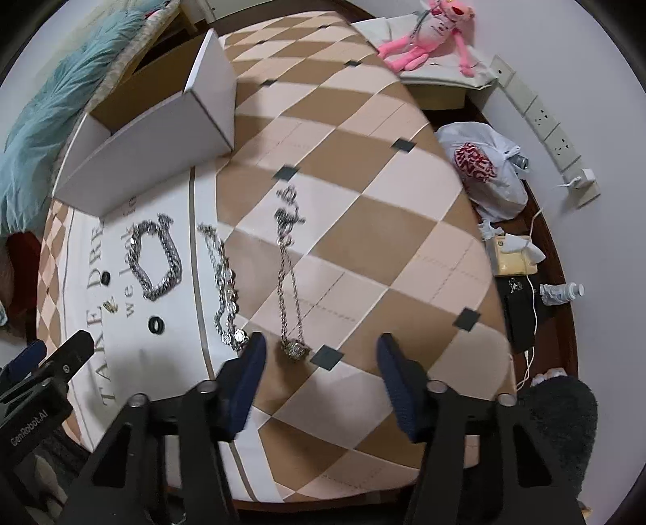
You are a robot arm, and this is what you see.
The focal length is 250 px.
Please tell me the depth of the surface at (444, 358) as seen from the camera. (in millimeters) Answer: About 124 mm.
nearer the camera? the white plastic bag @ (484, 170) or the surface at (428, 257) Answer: The surface at (428, 257).
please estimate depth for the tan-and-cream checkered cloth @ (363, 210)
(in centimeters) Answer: About 15 cm.
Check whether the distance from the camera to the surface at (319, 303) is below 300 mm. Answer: Yes.
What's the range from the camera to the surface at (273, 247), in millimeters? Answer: About 149 mm.
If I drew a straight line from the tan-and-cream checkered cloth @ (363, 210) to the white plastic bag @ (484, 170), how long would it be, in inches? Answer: About 18 in.
